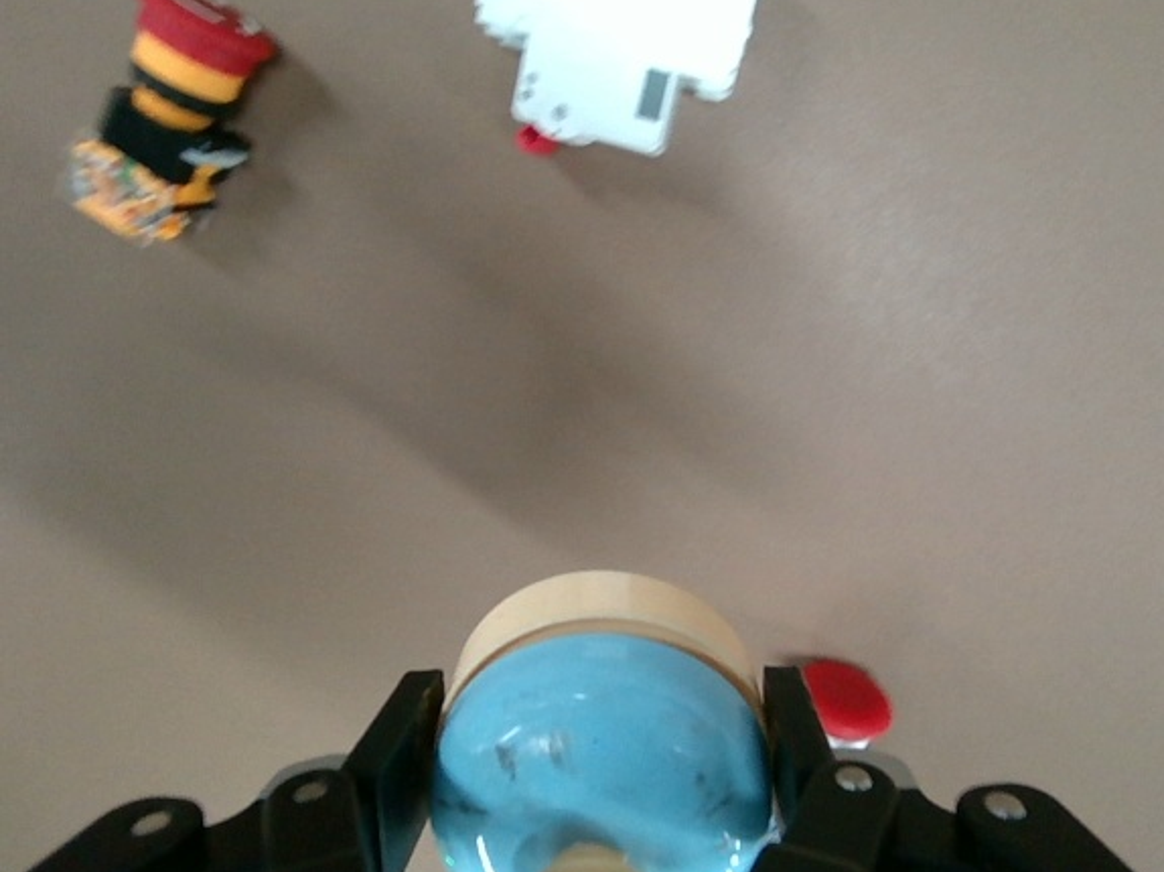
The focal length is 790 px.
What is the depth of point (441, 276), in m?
0.28
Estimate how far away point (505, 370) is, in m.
0.29
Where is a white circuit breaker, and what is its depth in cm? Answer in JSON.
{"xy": [625, 23], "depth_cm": 22.1}
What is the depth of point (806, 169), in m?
0.26
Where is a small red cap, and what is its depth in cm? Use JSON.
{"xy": [846, 696], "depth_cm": 29.1}
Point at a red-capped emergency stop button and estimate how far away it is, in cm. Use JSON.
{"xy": [169, 114], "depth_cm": 24.4}
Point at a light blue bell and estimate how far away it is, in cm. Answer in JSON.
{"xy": [609, 787], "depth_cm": 11.5}
